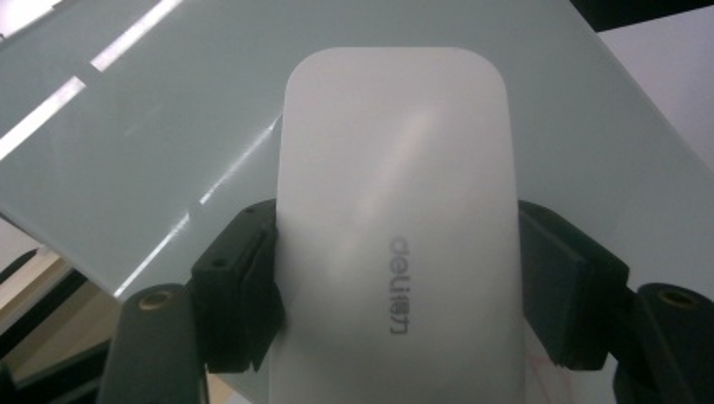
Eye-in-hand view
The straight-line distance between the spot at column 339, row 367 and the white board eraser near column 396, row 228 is 1.4 inches.
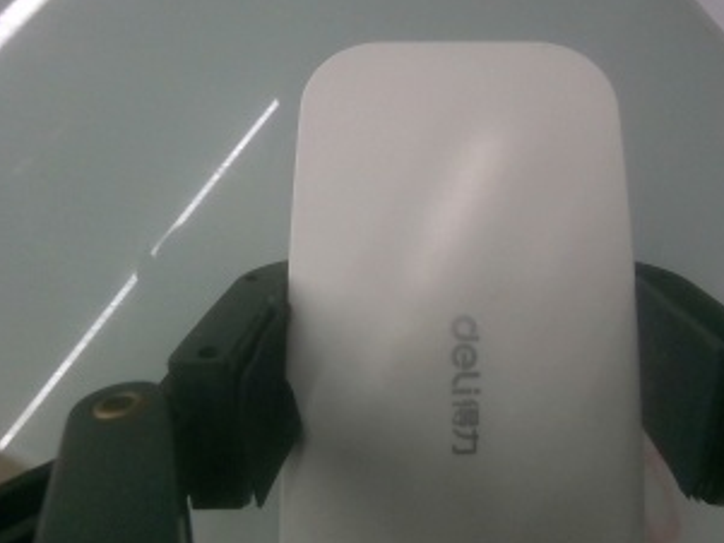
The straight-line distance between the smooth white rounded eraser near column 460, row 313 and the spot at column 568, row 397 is 0.8 inches.
